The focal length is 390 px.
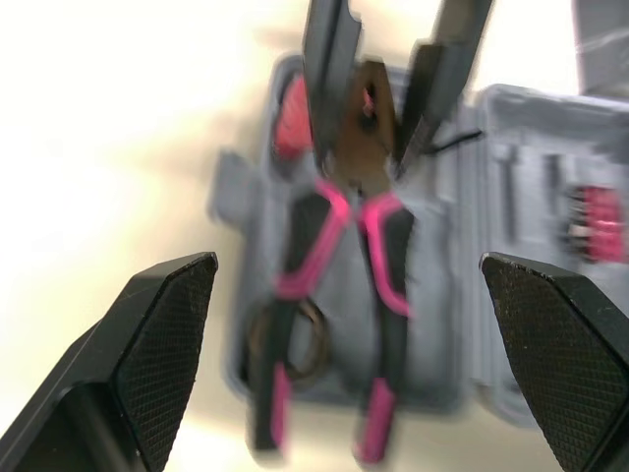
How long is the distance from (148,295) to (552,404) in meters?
0.078

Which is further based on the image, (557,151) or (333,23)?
(557,151)

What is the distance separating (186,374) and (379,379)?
0.079m

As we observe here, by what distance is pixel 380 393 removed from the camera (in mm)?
135

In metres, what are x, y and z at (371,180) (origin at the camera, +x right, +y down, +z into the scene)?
(0.022, -0.021, 0.148)

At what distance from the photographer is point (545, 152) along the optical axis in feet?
0.802

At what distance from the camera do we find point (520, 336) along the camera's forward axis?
84 mm

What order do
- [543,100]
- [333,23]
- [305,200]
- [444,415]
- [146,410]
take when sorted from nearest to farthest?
[146,410]
[333,23]
[305,200]
[444,415]
[543,100]

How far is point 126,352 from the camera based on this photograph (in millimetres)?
58

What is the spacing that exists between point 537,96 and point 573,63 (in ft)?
0.239

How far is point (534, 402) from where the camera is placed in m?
0.079

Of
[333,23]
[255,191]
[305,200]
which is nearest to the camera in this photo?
[333,23]

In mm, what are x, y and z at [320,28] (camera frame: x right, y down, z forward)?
(2, -66, 121)

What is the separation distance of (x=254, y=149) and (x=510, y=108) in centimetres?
16.3

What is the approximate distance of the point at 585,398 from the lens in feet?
0.209

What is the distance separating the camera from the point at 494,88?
242 mm

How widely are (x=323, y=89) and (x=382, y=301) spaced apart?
3.00 inches

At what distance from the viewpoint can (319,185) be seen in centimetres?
14.5

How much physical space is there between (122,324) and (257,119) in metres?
0.198

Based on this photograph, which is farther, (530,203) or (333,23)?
(530,203)

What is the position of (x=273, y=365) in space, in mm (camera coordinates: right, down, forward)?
(-14, 44, 132)

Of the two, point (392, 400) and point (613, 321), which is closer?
point (613, 321)

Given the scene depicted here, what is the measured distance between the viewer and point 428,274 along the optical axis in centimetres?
21.2
